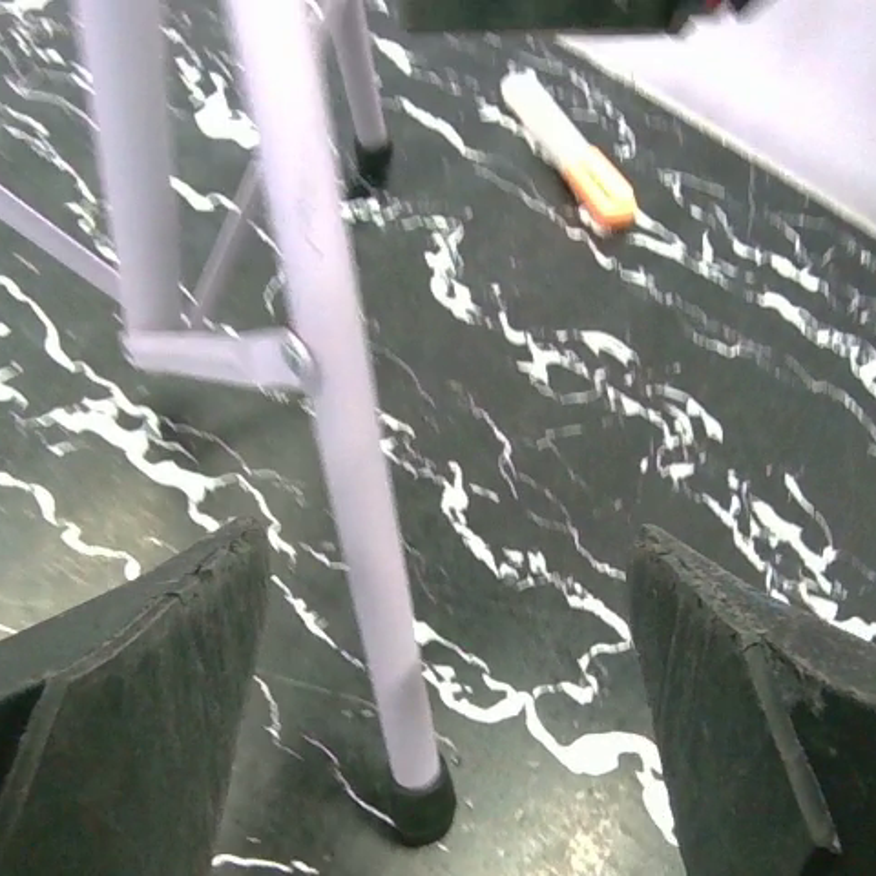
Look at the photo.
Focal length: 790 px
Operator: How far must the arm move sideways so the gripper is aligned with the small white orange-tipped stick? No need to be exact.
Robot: right by 3 in
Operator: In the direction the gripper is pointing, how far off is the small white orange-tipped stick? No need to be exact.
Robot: 12 in
